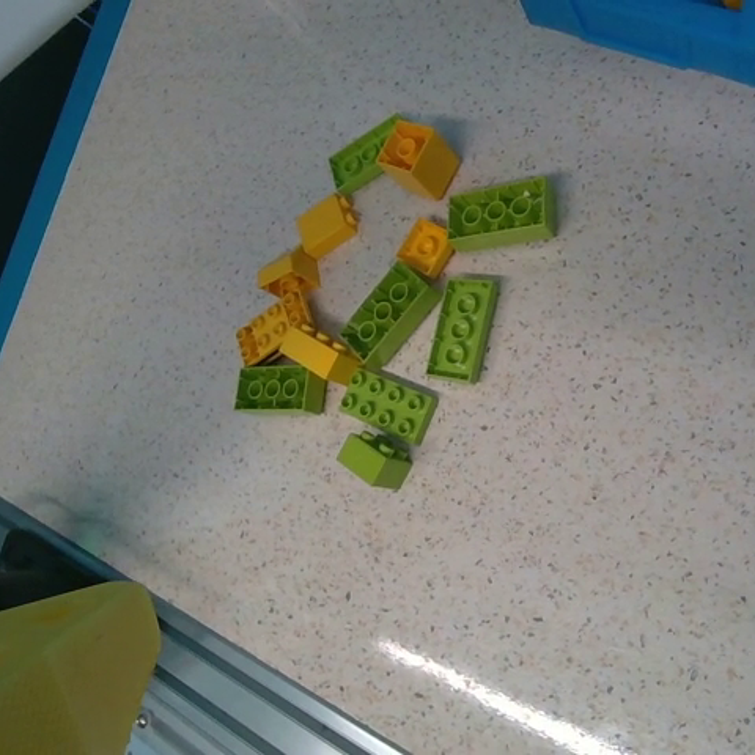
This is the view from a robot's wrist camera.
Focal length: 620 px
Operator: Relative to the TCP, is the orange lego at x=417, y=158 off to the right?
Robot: No
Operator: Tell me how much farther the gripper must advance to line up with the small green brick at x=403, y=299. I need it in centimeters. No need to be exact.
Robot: ~30 centimeters
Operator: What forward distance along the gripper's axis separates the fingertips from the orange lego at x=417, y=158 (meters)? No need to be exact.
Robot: ~0.34 meters
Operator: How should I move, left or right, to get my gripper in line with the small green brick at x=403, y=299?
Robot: Left
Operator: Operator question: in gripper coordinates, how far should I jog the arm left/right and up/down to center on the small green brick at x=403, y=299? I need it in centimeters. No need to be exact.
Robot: 3 centimeters to the left, 5 centimeters down
